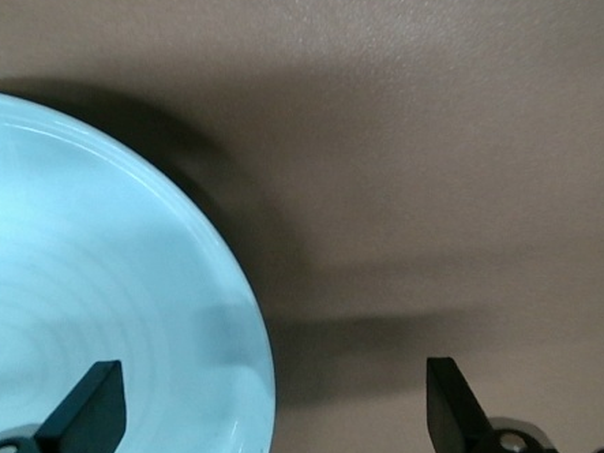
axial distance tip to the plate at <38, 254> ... 0.7 cm
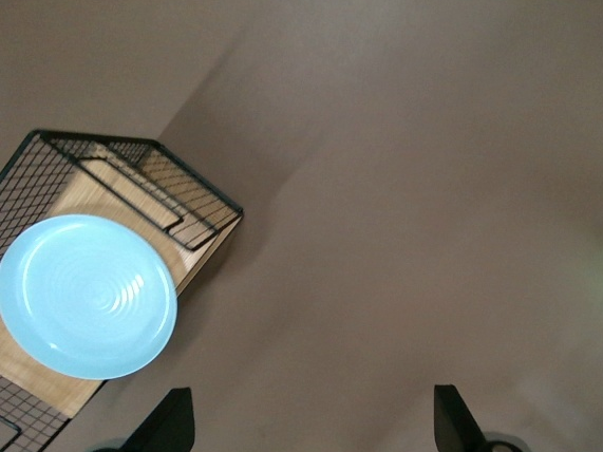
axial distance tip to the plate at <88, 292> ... 27.3 cm
